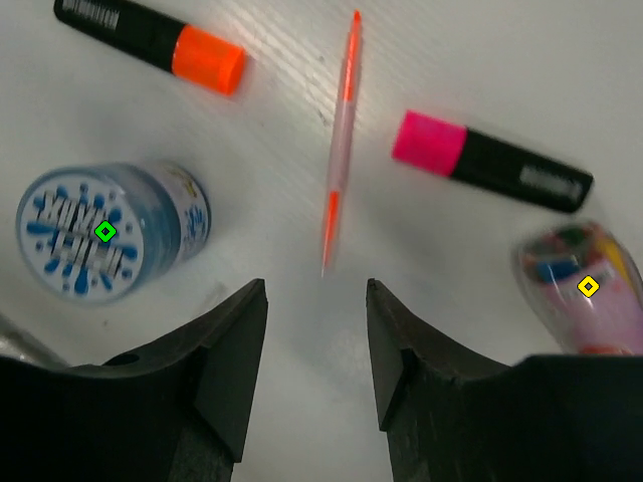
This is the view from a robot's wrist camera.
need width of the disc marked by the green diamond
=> around 2.4 inches
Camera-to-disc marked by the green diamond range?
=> around 6.7 inches
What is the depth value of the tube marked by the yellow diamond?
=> around 7.1 inches
